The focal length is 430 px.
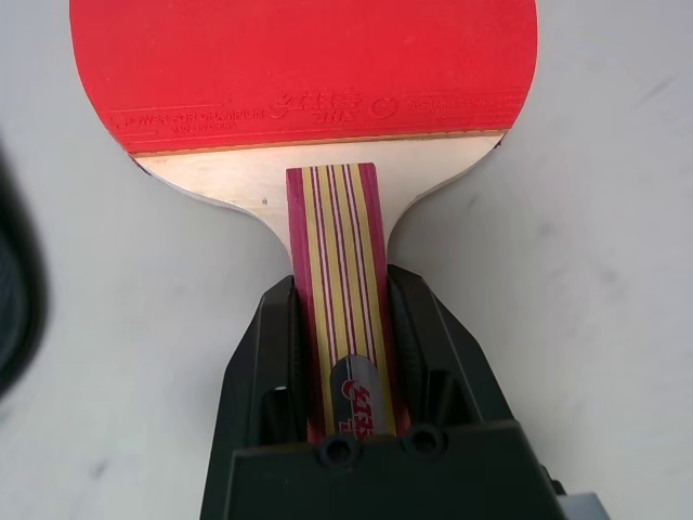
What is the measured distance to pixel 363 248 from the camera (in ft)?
0.383

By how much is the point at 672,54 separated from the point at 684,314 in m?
0.106

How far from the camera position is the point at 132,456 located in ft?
0.418

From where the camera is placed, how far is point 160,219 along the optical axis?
0.140m

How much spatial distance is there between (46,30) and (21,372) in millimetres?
116

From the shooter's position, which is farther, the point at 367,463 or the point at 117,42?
the point at 117,42

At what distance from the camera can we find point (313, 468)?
6.2cm

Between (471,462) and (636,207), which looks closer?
(471,462)

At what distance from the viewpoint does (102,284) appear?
0.134 metres

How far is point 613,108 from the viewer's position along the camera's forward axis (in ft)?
0.546

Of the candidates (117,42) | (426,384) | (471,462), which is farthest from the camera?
(117,42)

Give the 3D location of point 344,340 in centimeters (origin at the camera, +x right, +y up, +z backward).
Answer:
(0.1, -2.0, -10.7)

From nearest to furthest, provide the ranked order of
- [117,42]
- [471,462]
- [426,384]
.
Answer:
[471,462]
[426,384]
[117,42]

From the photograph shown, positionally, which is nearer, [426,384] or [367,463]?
[367,463]

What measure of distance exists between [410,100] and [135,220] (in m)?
0.097

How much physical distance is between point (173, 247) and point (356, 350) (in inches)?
2.82

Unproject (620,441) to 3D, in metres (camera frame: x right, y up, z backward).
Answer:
(0.096, -0.063, -0.145)

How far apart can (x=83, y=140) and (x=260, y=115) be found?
63mm

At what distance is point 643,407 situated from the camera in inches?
5.80

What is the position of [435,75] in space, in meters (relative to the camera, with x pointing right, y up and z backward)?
(0.030, 0.058, -0.134)

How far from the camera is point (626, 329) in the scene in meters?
0.152

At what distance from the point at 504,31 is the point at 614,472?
15.2cm

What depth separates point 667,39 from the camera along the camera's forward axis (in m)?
0.175
